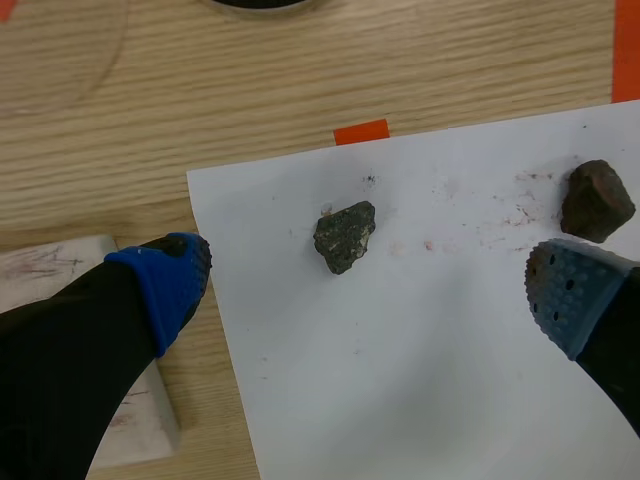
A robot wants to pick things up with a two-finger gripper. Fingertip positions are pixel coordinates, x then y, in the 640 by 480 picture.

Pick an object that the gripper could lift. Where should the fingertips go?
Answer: [[287, 232], [398, 240]]

